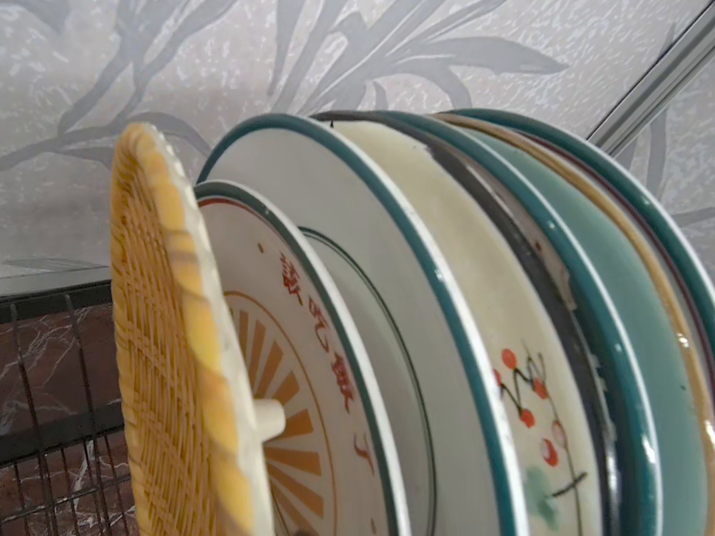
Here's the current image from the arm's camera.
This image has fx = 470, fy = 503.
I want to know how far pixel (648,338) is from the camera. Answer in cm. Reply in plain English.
The range from the camera to pixel (648,338) is 12.4 centimetres.
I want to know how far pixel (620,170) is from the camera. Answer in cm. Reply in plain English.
The range from the camera to pixel (620,170) is 15.1 centimetres.
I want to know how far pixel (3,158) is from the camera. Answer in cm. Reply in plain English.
The range from the camera to pixel (3,158) is 36.6 centimetres.
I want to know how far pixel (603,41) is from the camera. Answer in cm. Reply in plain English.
The range from the camera to pixel (603,41) is 61.0 centimetres.
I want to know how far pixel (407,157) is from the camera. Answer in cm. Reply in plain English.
The range from the camera to pixel (407,157) is 12.9 centimetres.
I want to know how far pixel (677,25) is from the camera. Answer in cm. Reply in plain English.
The range from the camera to pixel (677,25) is 64.5 centimetres.
